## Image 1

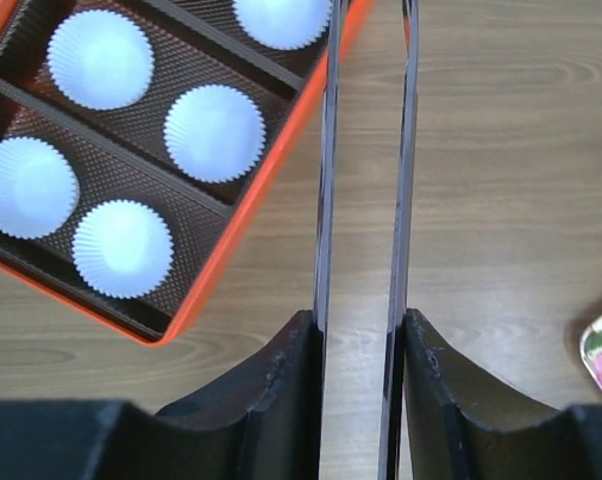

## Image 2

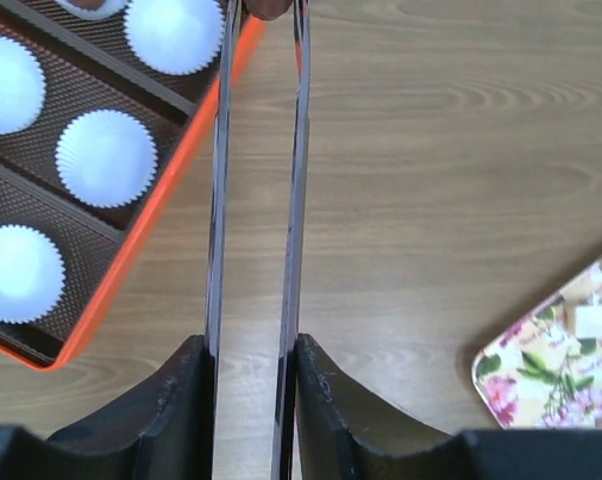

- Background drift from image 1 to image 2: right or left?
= left
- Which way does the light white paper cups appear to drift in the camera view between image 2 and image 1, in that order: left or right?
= right
